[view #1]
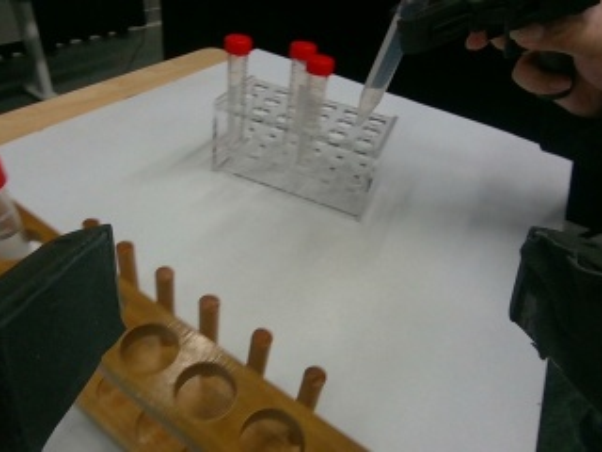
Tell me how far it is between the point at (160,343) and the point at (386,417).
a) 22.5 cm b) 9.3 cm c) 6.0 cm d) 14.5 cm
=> d) 14.5 cm
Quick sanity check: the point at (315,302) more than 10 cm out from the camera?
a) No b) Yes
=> b) Yes
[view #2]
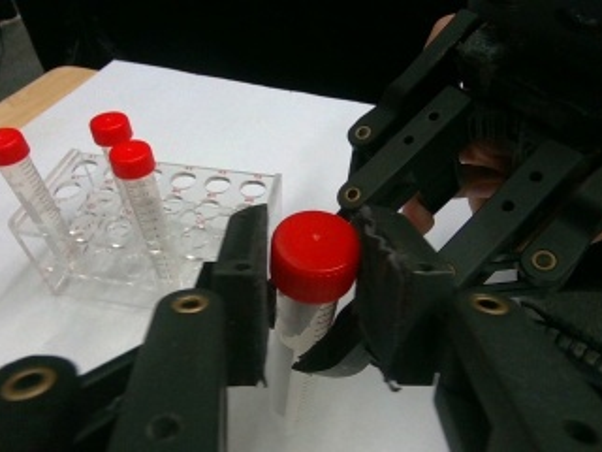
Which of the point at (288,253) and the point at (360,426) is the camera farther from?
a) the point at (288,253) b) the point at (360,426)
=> b) the point at (360,426)
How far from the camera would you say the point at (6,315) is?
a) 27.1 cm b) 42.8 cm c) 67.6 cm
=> a) 27.1 cm
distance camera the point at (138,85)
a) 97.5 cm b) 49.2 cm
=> b) 49.2 cm
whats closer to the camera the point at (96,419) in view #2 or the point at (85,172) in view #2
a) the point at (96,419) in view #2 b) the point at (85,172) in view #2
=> a) the point at (96,419) in view #2
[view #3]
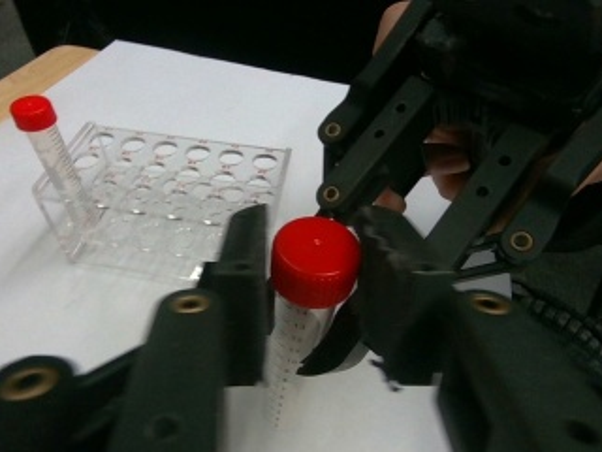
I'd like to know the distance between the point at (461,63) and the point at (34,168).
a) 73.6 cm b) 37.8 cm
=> b) 37.8 cm
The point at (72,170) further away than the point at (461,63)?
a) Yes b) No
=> a) Yes
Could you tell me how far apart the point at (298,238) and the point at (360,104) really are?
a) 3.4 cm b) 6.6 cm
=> b) 6.6 cm
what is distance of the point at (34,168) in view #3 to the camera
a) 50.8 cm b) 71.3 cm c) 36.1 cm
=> c) 36.1 cm
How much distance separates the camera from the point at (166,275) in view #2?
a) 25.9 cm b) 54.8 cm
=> a) 25.9 cm
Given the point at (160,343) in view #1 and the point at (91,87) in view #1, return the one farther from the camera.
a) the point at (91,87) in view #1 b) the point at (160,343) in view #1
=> a) the point at (91,87) in view #1
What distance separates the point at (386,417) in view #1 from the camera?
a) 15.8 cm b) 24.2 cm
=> b) 24.2 cm
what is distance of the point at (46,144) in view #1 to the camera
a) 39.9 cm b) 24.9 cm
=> a) 39.9 cm
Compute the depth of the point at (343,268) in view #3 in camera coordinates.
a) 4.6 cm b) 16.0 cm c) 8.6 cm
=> c) 8.6 cm
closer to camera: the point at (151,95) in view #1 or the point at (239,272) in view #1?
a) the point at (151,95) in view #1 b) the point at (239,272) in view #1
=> b) the point at (239,272) in view #1
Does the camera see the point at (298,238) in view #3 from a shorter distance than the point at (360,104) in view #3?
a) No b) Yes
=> b) Yes
